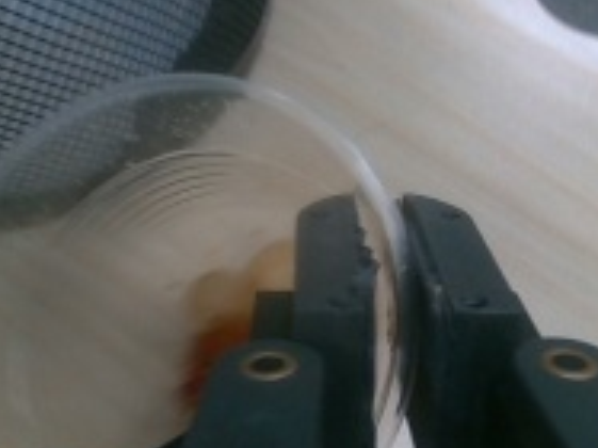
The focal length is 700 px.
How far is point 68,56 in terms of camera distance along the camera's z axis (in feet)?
0.512

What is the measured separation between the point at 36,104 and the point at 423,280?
0.114 meters

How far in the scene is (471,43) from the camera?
234mm

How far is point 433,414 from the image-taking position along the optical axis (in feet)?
0.256

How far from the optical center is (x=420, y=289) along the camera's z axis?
0.276ft

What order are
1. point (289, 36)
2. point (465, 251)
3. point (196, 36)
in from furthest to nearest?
point (289, 36) → point (196, 36) → point (465, 251)

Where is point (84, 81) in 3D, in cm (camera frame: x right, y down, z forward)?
(-5.1, -3.4, 16.6)

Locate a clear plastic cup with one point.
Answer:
(113,286)

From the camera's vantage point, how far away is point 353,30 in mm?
236

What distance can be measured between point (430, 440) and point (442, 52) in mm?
177

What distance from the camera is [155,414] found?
167 mm

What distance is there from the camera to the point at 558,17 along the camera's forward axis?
9.48 inches

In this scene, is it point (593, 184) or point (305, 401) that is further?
point (593, 184)

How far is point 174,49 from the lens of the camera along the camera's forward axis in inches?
7.21

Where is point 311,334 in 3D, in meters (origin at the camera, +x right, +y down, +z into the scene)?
(0.001, 0.012, 0.077)

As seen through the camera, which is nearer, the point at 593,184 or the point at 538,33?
the point at 593,184

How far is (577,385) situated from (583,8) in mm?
225

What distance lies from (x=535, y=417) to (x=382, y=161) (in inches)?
6.15
